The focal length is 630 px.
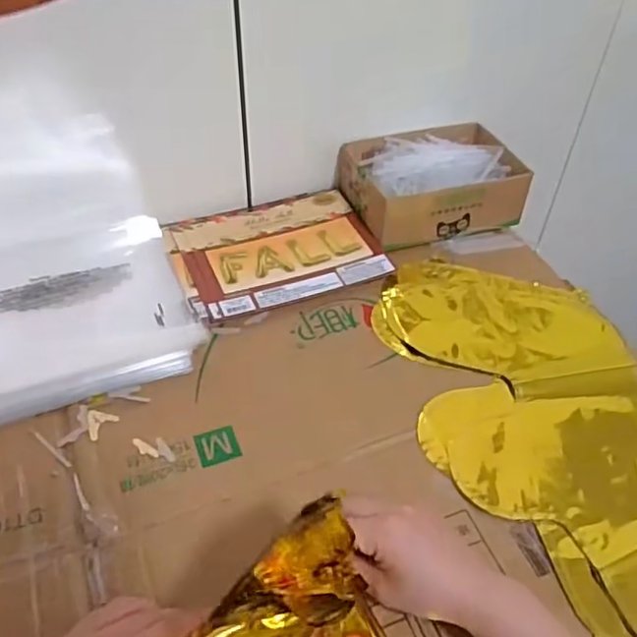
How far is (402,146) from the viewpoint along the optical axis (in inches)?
29.08

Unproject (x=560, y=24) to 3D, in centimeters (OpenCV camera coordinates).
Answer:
(28.3, -34.4, 73.6)

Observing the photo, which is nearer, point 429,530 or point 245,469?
point 429,530

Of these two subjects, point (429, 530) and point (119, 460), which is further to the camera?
point (119, 460)

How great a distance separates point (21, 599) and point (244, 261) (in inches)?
14.55

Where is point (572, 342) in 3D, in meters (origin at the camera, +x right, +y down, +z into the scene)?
(0.237, 0.022, 0.588)

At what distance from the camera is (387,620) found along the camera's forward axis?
1.414 ft

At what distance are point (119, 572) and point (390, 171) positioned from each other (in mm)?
494

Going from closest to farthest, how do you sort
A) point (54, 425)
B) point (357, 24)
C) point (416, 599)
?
point (416, 599), point (54, 425), point (357, 24)

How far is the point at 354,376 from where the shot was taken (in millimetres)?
578

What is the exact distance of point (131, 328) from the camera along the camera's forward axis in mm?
583

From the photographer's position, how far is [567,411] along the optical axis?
546 mm

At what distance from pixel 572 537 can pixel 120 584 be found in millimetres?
332

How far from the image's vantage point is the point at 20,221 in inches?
25.47

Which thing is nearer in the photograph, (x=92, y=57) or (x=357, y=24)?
(x=92, y=57)

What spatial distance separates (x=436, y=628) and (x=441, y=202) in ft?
1.38

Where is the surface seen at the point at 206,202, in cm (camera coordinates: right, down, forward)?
(-12.9, -13.4, 72.6)

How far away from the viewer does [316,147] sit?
0.75 meters

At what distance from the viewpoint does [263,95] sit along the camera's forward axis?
68.4cm

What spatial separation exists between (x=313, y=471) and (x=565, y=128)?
601 millimetres

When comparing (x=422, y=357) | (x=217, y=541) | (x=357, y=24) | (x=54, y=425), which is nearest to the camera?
(x=217, y=541)

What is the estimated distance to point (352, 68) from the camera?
0.72 m

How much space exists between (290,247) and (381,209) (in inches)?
4.22
